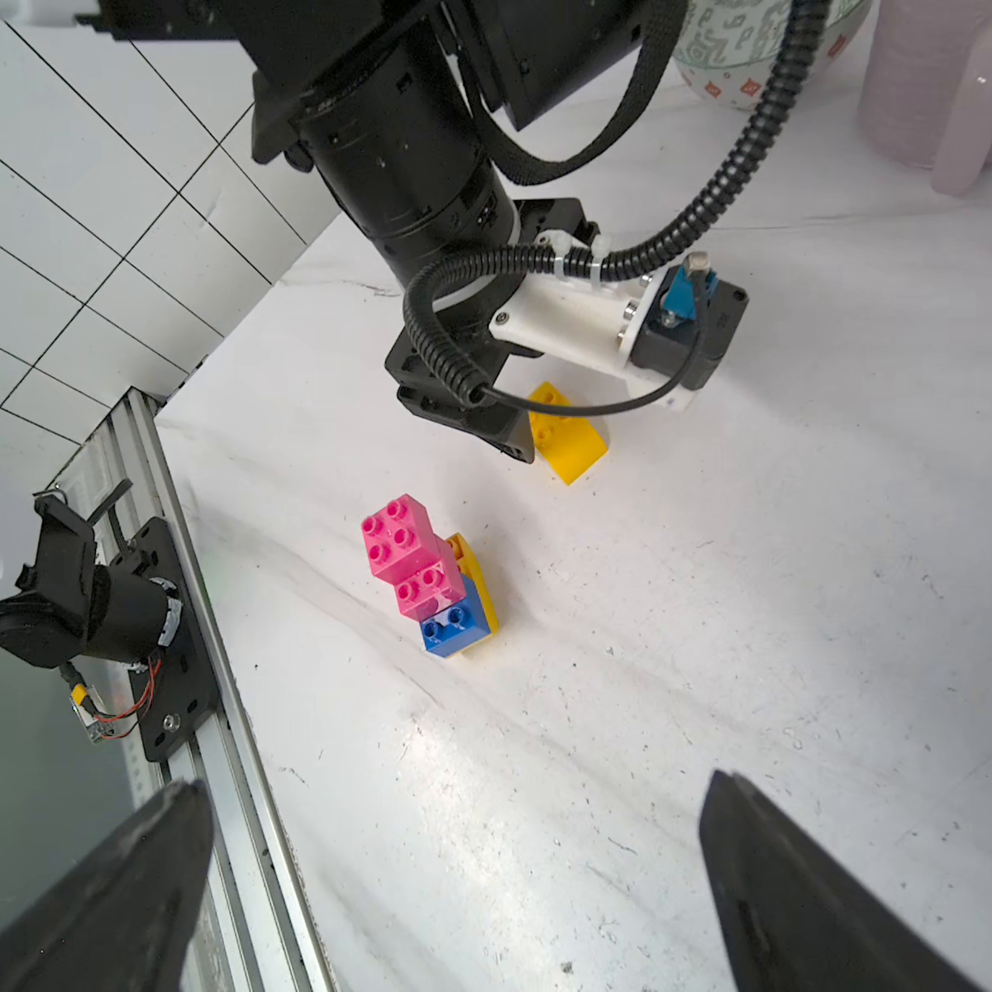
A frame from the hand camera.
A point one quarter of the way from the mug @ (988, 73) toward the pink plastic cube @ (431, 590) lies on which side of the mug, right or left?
left
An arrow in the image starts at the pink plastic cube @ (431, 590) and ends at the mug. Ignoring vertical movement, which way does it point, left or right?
right
